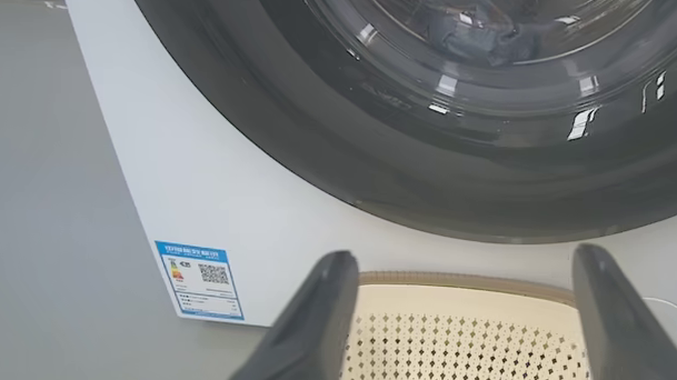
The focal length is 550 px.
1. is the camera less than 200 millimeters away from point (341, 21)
No.
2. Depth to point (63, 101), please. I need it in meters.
Around 0.803 meters.
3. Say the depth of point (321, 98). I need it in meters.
Around 0.336 meters.
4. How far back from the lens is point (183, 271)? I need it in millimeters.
Around 513 millimeters.
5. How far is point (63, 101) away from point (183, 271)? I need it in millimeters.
Around 409 millimeters.
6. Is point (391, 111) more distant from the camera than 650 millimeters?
No.
